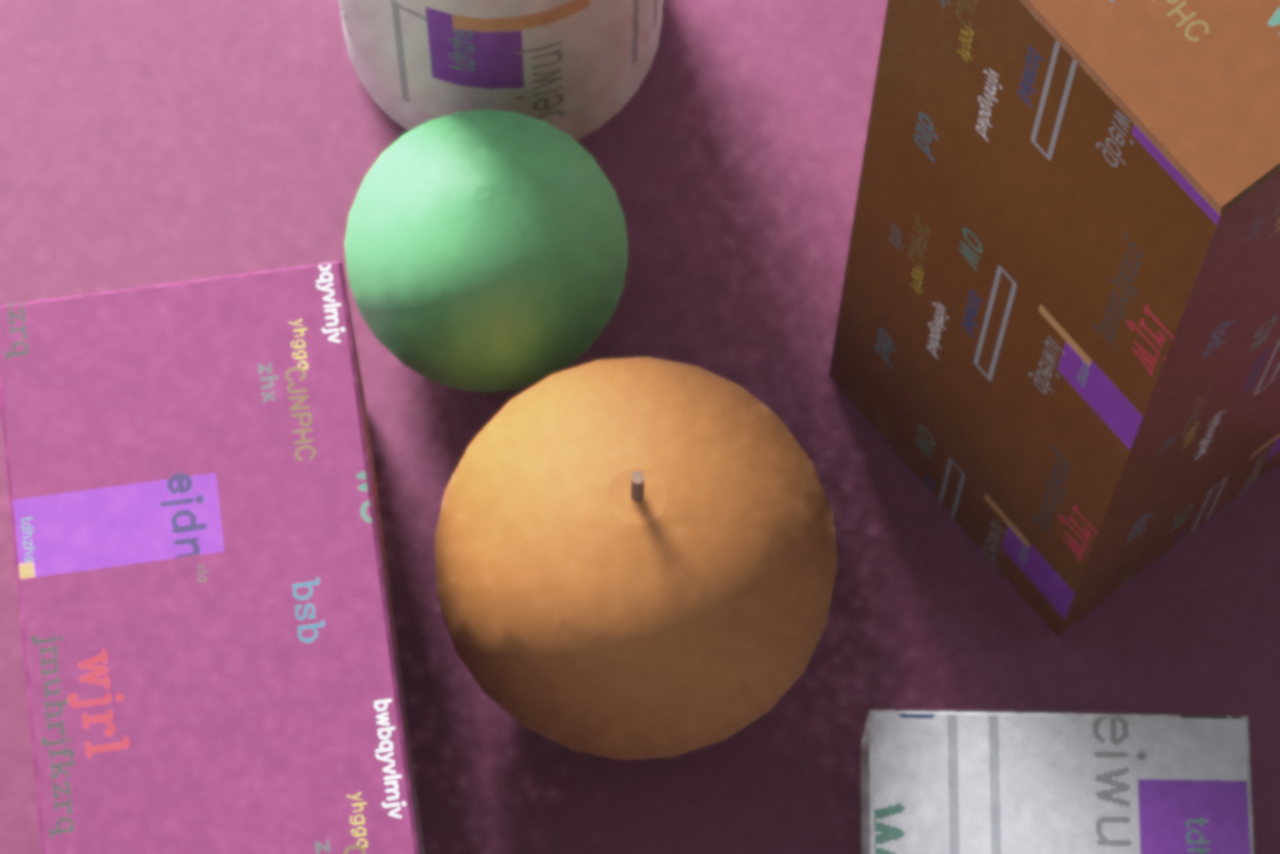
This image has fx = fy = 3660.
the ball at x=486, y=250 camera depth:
708 millimeters
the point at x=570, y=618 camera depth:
671 millimeters
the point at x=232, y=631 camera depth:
657 millimeters
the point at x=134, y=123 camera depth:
777 millimeters
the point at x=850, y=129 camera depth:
778 millimeters
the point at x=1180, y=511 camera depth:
718 millimeters
